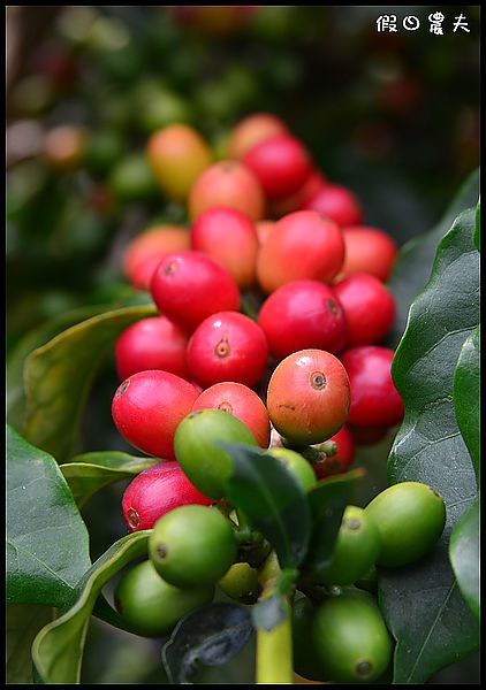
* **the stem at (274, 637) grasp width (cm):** 0.5
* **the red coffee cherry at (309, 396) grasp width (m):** 0.013
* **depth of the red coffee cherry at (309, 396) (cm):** 21.9
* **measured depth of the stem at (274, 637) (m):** 0.196
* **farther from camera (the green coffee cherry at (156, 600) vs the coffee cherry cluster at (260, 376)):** coffee cherry cluster
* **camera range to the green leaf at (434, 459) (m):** 0.229
